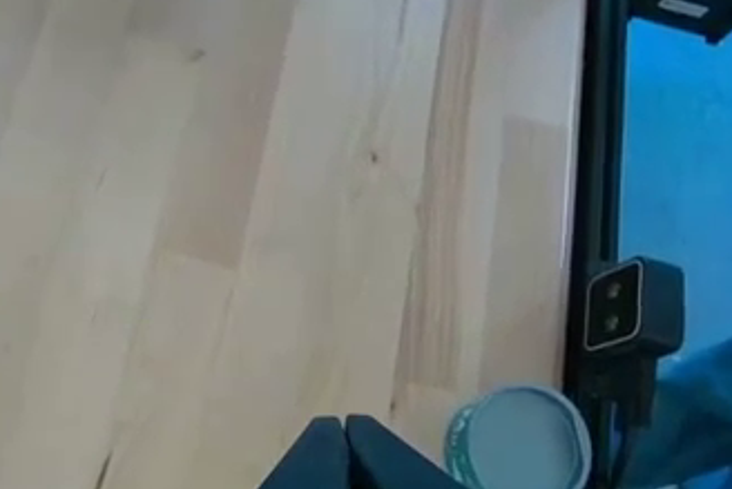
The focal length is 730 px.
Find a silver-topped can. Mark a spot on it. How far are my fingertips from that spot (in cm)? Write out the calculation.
Where the fingertips would meet: at (334, 448), depth ~ 11.0 cm
Silver-topped can: at (523, 449), depth ~ 35.7 cm
Forward = object depth - fingertip depth = 35.7 - 11.0 = 24.7 cm
Right of the fingertips ~ 11.7 cm
Down from the fingertips ~ 4.4 cm
Distance = sqrt(forward**2 + right**2 + down**2) = sqrt(24.7**2 + 11.7**2 + 4.4**2) = 27.7 cm
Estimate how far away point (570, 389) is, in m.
0.400
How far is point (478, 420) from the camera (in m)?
0.357
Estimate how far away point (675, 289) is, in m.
0.365
